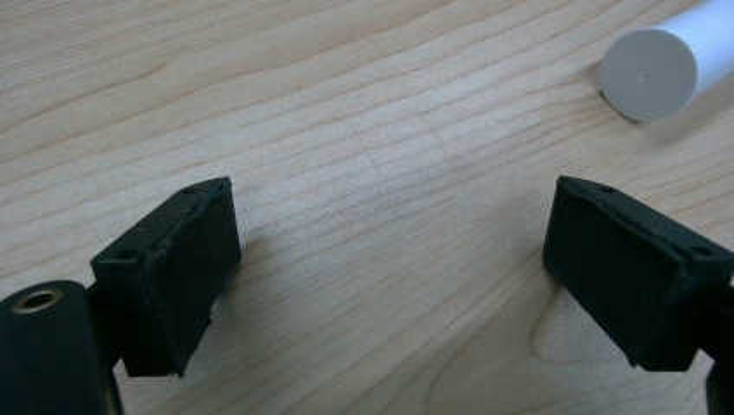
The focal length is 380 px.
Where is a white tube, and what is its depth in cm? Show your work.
Pixel: (669, 59)
Opposite edges: (658, 24), (690, 99)
Size in pixels = √((690 - 658)² + (99 - 24)²) = 82 px
Physical size ≈ 2.2 cm
Distance from the camera = focal length × physical size / size in pixels = 380 × 2.2 / 82 = 10.2 cm
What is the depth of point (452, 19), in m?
0.136
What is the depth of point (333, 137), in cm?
11.5
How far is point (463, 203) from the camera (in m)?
0.107
